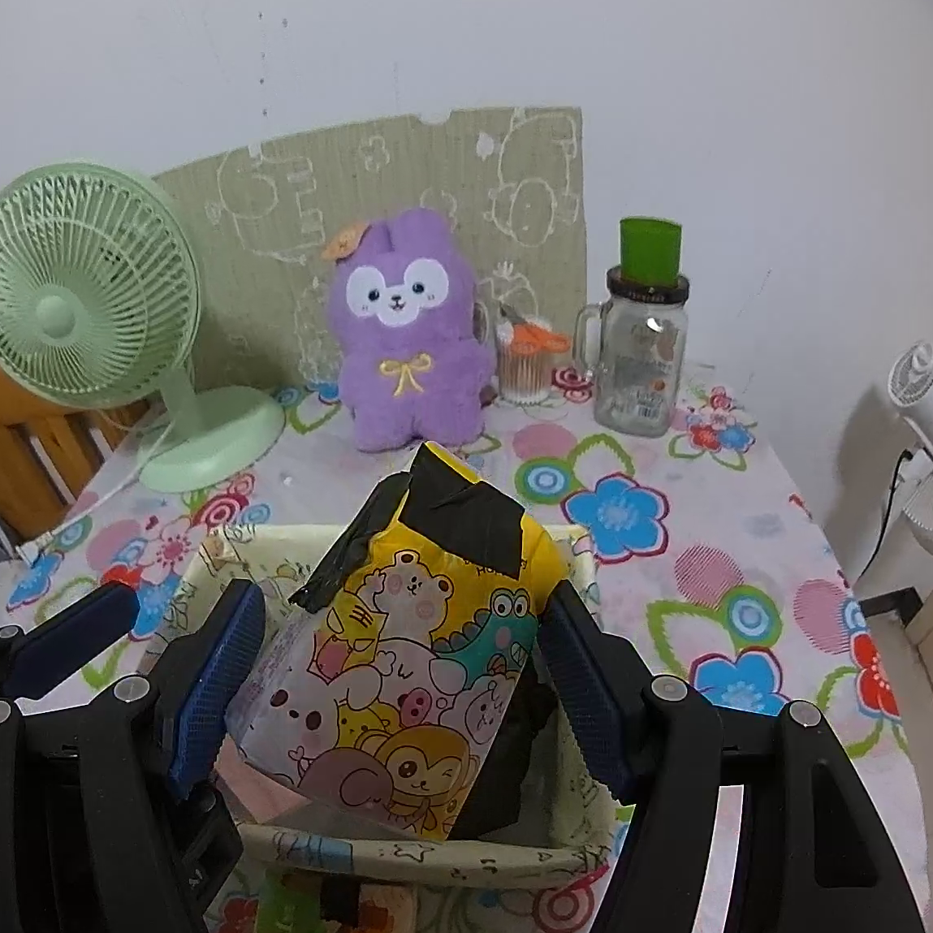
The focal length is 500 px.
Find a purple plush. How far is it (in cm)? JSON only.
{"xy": [414, 371], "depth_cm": 41.7}
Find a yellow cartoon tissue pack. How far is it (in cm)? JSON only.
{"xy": [373, 705], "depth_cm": 8.2}
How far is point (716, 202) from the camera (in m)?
0.393
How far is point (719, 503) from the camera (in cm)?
33.8
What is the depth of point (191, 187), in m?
0.447
